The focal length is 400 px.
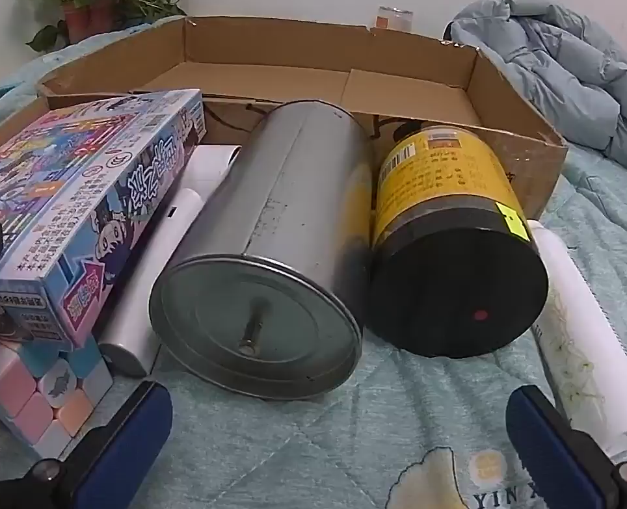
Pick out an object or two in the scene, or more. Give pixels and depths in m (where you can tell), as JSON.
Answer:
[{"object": "white tube", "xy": [588, 338], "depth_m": 0.151}, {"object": "folded light-blue jacket", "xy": [595, 97], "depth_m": 0.398}, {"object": "black lid", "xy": [452, 247]}, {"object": "silver tin", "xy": [263, 260], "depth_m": 0.116}]

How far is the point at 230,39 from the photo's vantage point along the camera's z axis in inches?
20.00

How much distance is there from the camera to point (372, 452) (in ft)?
0.500

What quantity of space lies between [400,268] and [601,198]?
0.290 metres

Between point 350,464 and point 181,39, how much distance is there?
57.7cm

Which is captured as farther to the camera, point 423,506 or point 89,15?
point 89,15

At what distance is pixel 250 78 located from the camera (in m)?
0.471

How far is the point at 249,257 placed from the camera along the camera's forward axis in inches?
4.54

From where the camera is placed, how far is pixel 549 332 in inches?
6.77

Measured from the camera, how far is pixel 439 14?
0.802m

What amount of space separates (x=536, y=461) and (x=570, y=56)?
56.6 centimetres

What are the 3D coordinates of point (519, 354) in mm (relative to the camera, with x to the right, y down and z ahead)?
(110, 53, 188)

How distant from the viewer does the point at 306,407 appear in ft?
0.553

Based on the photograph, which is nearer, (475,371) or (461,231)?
(461,231)

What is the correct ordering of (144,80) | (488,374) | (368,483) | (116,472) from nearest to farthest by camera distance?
(116,472)
(368,483)
(488,374)
(144,80)

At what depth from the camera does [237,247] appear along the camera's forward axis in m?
0.118

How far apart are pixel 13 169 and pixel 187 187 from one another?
9.6cm

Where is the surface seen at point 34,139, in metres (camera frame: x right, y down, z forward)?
(-0.162, -0.067, 0.183)
